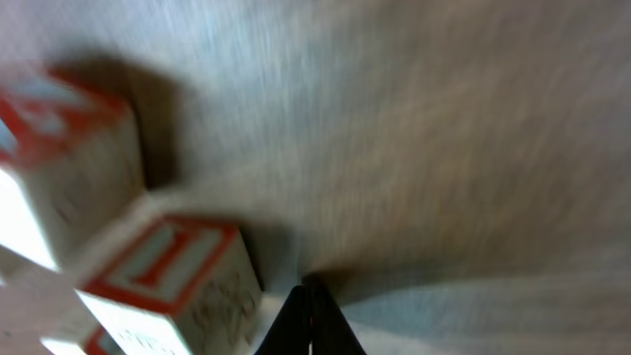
> In this picture, how far from the camera is the point at (154,290)? Round it. Say it as you would aloud.
seven centimetres
> When you look at this photo, can you tell me which of the two, the point at (365,348) or the point at (587,279), is positioned farther away from the camera that took it?
the point at (365,348)
> What's the distance to the point at (598,269) from the camera position? Round it. Say it as you would aloud.
six centimetres
> I want to know how far the point at (154,290) is from the point at (365,348). Round it. Say it as you would aloud.
seven centimetres
> Work out how far the point at (215,126) is from the camera's viewpoint. Round it. Say it as you would aloud.
seven centimetres
> Give me the depth of the point at (259,193). Round it. Say it as you would aloud.
eight centimetres
